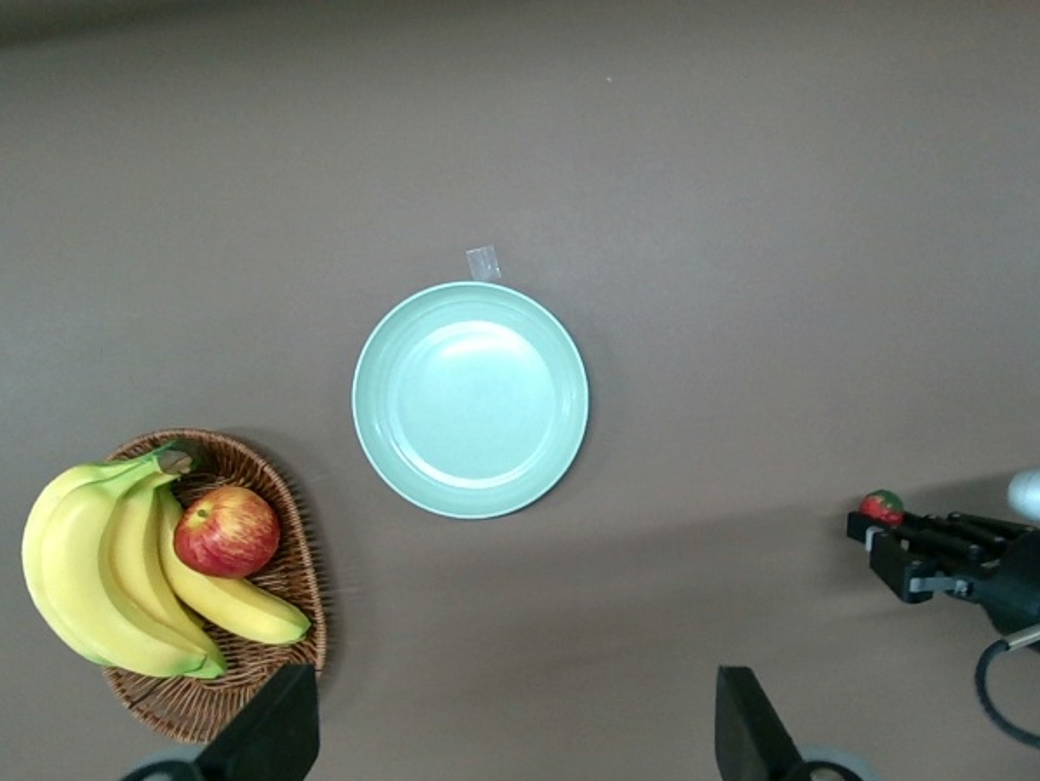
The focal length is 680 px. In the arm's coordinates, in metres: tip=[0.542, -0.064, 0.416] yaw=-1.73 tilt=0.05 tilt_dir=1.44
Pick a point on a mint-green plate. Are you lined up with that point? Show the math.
Mint-green plate: pixel (470, 390)
Spot straight below the gripper: (574, 456)
Gap right in the image ≈ -0.089 m
Gap up in the image ≈ 0.057 m
Image right, in the arm's axes = (cos(yaw), sin(yaw)) = (cos(-1.73), sin(-1.73)) = (-0.159, -0.987)
Image up, in the arm's axes = (-sin(yaw), cos(yaw)) = (0.987, -0.159)
Move = gap right · image right + gap up · image up = -0.089 · (-0.159, -0.987) + 0.057 · (0.987, -0.159) = (0.070, 0.079) m
New position = tip + move = (0.542, -0.064) + (0.070, 0.079) = (0.612, 0.015) m
Length of the move = √(0.070² + 0.079²) = 0.106 m
Lined up (within 0.02 m)? 0.106 ≥ 0.02, so no
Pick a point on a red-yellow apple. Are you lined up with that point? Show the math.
Red-yellow apple: pixel (226, 534)
Spot straight below the gripper: (574, 456)
Gap right in the image ≈ -0.273 m
Gap up in the image ≈ -0.051 m
Image right, in the arm's axes = (cos(yaw), sin(yaw)) = (cos(-1.73), sin(-1.73)) = (-0.159, -0.987)
Image up, in the arm's axes = (-sin(yaw), cos(yaw)) = (0.987, -0.159)
Move = gap right · image right + gap up · image up = -0.273 · (-0.159, -0.987) + (-0.051) · (0.987, -0.159) = (-0.007, 0.278) m
New position = tip + move = (0.542, -0.064) + (-0.007, 0.278) = (0.535, 0.214) m
Length of the move = √((-0.007)² + 0.278²) = 0.278 m
Lined up (within 0.02 m)? 0.278 ≥ 0.02, so no
